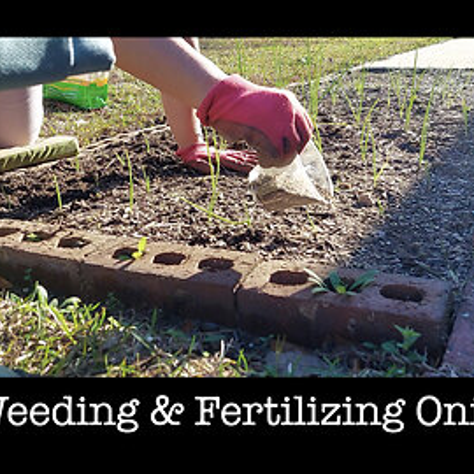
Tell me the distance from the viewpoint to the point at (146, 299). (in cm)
Its depth is about 90.9 centimeters.
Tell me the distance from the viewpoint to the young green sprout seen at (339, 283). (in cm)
Its depth is about 86.6 centimeters.
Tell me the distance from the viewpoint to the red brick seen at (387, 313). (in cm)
Its depth is about 81.8 centimeters.
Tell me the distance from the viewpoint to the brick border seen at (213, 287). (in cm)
Its depth is about 87.4 centimeters.
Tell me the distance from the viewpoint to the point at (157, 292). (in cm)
Its depth is about 90.2 centimeters.
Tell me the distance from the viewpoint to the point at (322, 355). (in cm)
Its depth is about 83.9 centimeters.
